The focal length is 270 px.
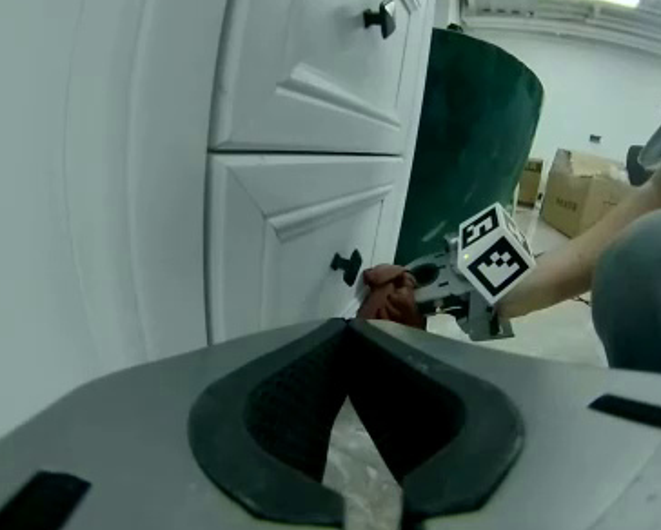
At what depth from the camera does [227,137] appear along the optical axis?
0.099 metres

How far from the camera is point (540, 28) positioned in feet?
7.190

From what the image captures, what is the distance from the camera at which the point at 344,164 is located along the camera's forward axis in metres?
0.195

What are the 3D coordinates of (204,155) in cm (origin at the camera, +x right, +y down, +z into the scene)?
(-4.9, -4.0, 9.4)

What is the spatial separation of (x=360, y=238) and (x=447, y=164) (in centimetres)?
39.2

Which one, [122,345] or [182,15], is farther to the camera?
[122,345]

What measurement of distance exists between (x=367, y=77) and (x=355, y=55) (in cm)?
3.1

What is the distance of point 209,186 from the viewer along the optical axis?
102 millimetres

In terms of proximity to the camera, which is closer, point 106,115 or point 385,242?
point 106,115

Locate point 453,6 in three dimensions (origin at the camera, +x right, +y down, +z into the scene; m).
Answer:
(1.449, -2.871, 2.061)

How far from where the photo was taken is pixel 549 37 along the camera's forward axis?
2.259 meters

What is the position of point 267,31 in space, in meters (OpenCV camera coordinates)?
(-0.029, -0.099, 0.089)

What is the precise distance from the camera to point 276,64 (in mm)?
103

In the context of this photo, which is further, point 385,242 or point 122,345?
point 385,242

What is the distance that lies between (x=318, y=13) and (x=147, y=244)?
15.1 cm

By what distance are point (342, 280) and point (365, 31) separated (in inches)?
9.11

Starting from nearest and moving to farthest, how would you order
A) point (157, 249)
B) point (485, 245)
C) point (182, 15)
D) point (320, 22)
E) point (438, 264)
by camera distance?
point (182, 15) → point (157, 249) → point (320, 22) → point (485, 245) → point (438, 264)

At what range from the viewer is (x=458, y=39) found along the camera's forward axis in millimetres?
373

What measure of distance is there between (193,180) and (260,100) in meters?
0.047

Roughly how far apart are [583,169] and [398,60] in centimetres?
224.1

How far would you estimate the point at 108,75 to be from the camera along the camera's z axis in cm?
5.4

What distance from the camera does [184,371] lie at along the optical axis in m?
0.078

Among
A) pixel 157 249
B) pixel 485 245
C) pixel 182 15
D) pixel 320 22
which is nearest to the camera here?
pixel 182 15
